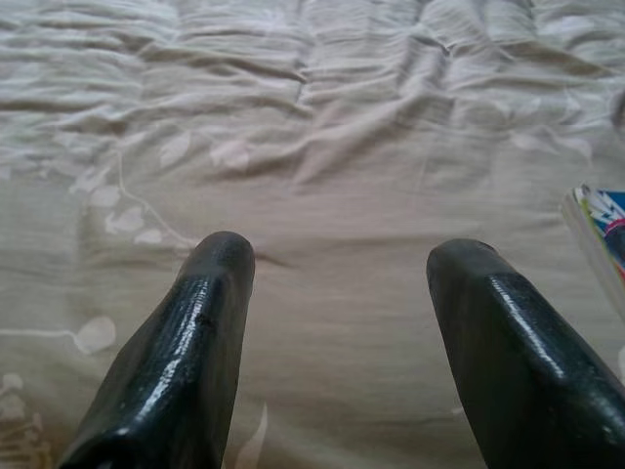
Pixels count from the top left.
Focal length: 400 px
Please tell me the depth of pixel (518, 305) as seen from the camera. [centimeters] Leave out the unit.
6.7
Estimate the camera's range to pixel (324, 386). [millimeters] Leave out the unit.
208
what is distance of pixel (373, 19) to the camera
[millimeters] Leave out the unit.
448
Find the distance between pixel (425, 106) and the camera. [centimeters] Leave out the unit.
35.2
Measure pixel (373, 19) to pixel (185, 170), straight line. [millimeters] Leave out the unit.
305
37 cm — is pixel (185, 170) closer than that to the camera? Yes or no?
yes
